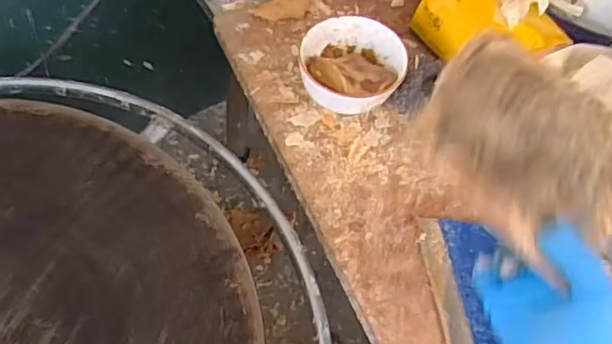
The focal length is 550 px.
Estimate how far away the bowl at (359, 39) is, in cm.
63.1
